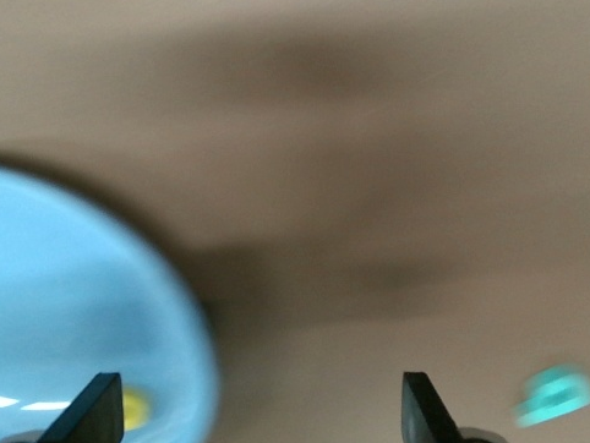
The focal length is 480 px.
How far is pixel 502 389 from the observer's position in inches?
9.63

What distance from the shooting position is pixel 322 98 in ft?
0.599

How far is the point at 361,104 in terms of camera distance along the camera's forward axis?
7.23 inches

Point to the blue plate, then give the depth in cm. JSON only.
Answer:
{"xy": [21, 296], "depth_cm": 21.5}

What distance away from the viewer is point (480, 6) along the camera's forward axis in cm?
16.8

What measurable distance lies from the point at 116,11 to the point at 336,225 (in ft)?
0.392

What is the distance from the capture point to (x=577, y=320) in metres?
0.227

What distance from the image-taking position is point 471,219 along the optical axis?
0.204 meters

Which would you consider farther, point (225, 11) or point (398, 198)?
point (398, 198)

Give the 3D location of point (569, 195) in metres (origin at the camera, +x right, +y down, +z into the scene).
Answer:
(0.117, -0.011, 0.200)

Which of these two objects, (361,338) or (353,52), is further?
(361,338)

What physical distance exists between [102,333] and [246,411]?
8.5 cm

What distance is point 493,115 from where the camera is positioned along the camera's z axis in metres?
0.185

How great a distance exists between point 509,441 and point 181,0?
10.64 inches

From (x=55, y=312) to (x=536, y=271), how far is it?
8.69 inches

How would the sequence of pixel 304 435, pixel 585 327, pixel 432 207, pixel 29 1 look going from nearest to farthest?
1. pixel 29 1
2. pixel 432 207
3. pixel 585 327
4. pixel 304 435

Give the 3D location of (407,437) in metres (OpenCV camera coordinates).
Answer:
(0.034, 0.066, 0.147)

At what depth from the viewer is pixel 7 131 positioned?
0.614 feet
